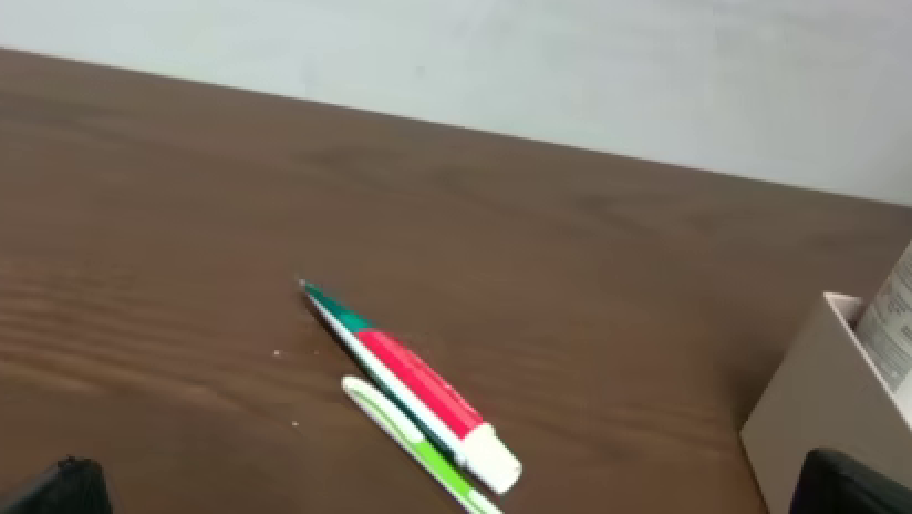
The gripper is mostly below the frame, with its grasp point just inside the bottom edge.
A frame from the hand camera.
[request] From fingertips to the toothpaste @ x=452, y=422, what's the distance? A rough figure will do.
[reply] ~22 cm
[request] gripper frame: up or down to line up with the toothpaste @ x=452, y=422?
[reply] down
